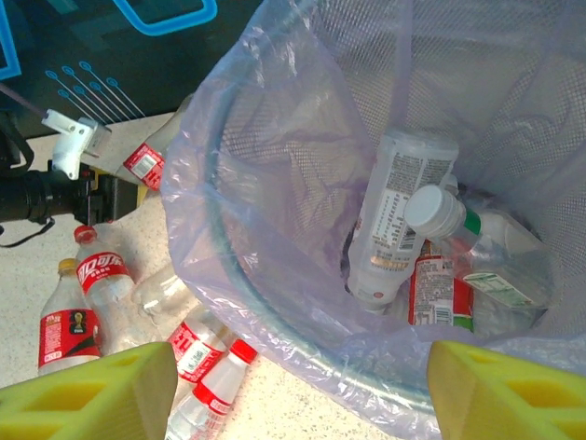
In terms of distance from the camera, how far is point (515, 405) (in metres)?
0.060

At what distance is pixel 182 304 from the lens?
496 millimetres

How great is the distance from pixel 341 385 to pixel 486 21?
23.6 cm

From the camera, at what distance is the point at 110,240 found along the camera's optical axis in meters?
0.586

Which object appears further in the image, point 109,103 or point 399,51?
point 109,103

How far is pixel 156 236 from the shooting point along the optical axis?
1.838 ft

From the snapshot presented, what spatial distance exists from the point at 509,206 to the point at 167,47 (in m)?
0.507

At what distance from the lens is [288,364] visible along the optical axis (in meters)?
0.144

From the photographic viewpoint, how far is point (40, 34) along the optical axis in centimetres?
53.9

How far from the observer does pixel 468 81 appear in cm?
27.9

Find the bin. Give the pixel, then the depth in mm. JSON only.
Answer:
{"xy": [499, 82], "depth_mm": 273}

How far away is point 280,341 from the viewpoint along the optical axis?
147 mm

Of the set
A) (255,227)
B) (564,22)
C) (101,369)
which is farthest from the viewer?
(564,22)

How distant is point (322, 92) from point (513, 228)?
0.206m

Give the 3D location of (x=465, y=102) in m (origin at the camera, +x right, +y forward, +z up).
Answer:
(0.143, 0.301, 0.098)

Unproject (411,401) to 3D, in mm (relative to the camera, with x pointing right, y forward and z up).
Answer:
(42, 126, -64)

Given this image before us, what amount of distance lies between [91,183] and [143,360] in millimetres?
440

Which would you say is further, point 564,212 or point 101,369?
point 564,212
